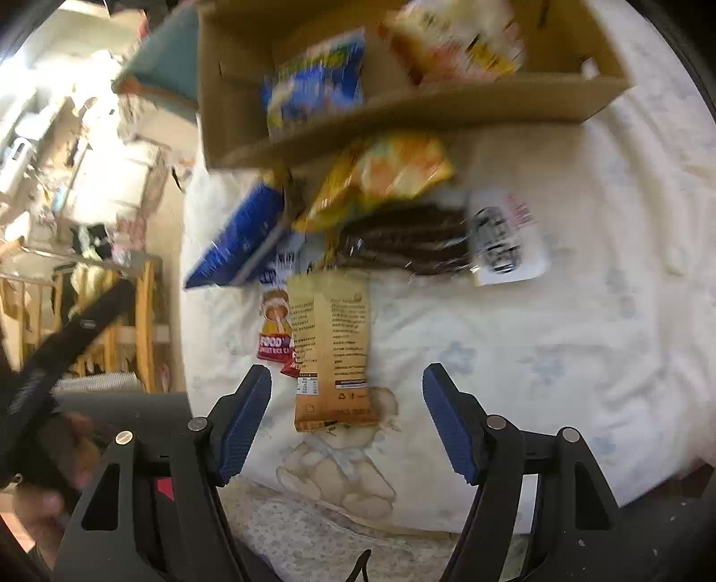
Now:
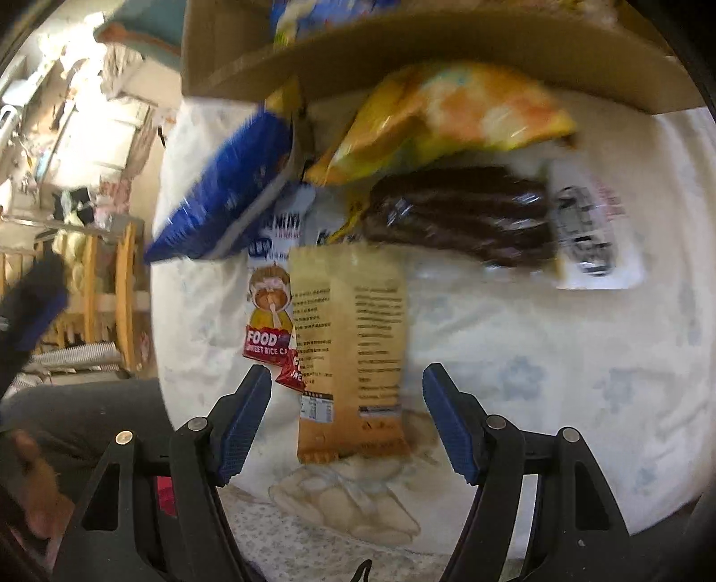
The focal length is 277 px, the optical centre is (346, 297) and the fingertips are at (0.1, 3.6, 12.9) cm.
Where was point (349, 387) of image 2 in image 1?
[328, 368]
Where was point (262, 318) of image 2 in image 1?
[271, 327]
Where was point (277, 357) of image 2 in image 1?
[282, 355]
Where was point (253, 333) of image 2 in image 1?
[264, 338]
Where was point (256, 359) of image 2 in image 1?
[266, 359]
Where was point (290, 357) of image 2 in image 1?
[290, 354]
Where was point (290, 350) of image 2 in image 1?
[290, 348]
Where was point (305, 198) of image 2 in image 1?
[298, 240]
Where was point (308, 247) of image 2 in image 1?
[301, 274]
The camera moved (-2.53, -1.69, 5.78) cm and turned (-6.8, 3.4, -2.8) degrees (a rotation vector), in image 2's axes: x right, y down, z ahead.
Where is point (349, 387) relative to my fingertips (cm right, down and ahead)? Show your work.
Match in image 1: (328, 368)
Lens distortion: small
With the camera's turn undone = (328, 368) rotated by (6.8, -3.4, 2.8) degrees = (309, 333)
Disparity in y = 333 − 387 = -54 px
Pixels from centre = 333 − 297 = 36 px
Depth = (focal length × move down − pixels from centre × move ahead) / disparity = (277 × (-1.69) − 36 × 5.78) / (-54) = (-468.13 − 208.08) / (-54) = -676.21 / (-54) = 12.5 cm
Right of the camera = (x − centre x) × depth / focal length = (349 − 346) × 12.5 / 277 = 0.1 cm
Down from the camera = (y − centre y) × depth / focal length = (387 − 297) × 12.5 / 277 = 4.1 cm
Offset = (right, down, depth) − fingertips = (0.1, 4.1, 12.5) − (0.1, 3.6, 12.9) = (0.0, 0.5, -0.4) cm
Between the fingers? yes
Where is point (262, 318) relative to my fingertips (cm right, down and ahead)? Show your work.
Match in image 1: (271, 327)
Lens distortion: small
With the camera's turn undone = (271, 327) rotated by (6.8, -3.4, 2.8) degrees = (253, 290)
Disparity in y = 290 − 318 = -28 px
Pixels from centre = 290 − 297 = -7 px
Depth = (focal length × move down − pixels from centre × move ahead) / disparity = (277 × (-1.69) − (-7) × 5.78) / (-28) = (-468.13 − (-40.46)) / (-28) = -427.67 / (-28) = 15.3 cm
Right of the camera ≈ -4.8 cm
Down from the camera ≈ 1.2 cm
Offset = (right, down, depth) − fingertips = (-4.8, 1.2, 15.3) − (0.1, 3.6, 12.9) = (-4.9, -2.4, 2.4) cm
Between the fingers? no
